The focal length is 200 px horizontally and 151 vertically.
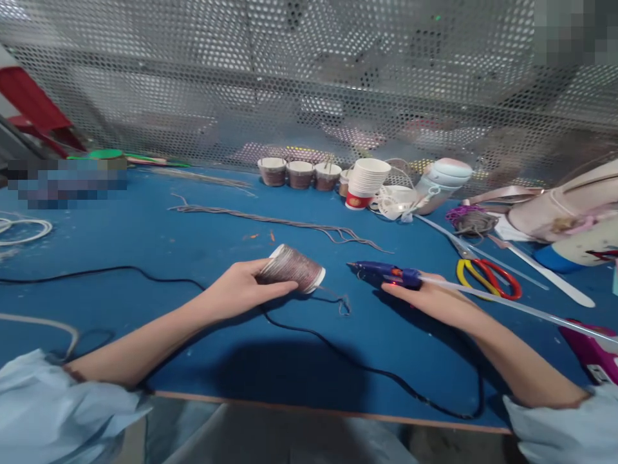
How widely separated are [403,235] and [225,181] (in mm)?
478

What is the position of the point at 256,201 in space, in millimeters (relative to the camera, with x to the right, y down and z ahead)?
(-126, -94, 484)

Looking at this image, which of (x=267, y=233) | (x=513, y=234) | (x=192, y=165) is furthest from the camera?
(x=192, y=165)

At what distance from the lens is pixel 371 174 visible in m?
0.400

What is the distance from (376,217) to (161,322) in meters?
0.444

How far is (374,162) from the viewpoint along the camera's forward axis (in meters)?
0.404

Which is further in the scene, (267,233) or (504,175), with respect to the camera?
(504,175)

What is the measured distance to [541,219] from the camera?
432mm

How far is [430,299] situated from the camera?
0.810 ft

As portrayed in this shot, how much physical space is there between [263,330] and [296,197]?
1.252ft

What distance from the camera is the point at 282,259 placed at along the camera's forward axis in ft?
0.807

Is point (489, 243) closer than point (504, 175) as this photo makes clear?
Yes

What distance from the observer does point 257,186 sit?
1.790 feet

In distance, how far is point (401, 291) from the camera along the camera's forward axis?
0.268 metres

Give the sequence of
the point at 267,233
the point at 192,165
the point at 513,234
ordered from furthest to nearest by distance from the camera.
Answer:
1. the point at 192,165
2. the point at 513,234
3. the point at 267,233

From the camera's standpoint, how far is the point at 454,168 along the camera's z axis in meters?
0.394

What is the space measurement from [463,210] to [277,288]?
525 mm

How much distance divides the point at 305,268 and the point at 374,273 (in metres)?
0.120

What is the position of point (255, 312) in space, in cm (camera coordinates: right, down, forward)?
(-7.6, 15.0, 28.5)

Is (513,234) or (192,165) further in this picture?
(192,165)

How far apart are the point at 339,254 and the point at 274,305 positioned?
16.3 centimetres

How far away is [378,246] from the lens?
0.399m

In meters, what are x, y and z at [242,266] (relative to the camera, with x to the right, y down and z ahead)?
(-0.077, 0.052, 0.233)
